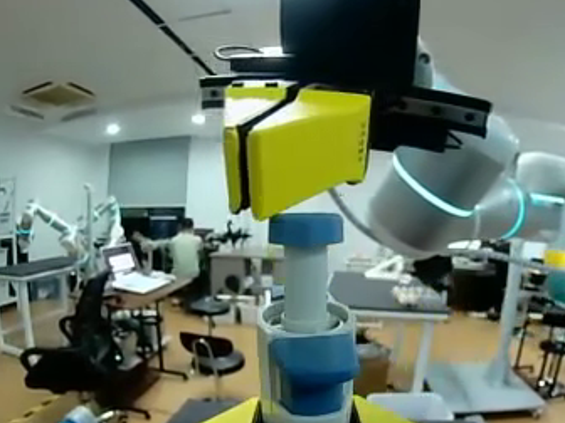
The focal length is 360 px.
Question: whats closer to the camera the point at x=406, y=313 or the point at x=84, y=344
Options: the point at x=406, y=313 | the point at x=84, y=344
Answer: the point at x=84, y=344

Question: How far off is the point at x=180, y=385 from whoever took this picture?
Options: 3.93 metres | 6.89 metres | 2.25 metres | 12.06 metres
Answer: 2.25 metres

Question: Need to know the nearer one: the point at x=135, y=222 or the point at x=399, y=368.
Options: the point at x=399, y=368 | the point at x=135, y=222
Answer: the point at x=399, y=368

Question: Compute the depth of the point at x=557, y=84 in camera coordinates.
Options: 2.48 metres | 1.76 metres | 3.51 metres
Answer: 2.48 metres

